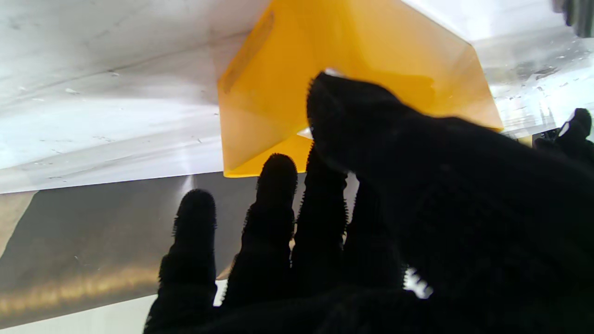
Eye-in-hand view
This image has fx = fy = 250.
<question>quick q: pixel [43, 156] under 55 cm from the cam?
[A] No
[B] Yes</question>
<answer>[B]</answer>
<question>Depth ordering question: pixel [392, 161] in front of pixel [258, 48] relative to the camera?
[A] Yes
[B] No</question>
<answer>[A]</answer>
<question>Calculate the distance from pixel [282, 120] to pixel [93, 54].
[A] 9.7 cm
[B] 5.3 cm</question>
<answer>[A]</answer>
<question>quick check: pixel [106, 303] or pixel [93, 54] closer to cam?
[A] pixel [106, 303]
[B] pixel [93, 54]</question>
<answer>[B]</answer>
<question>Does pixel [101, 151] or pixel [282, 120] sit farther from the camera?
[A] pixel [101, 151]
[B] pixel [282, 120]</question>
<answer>[A]</answer>
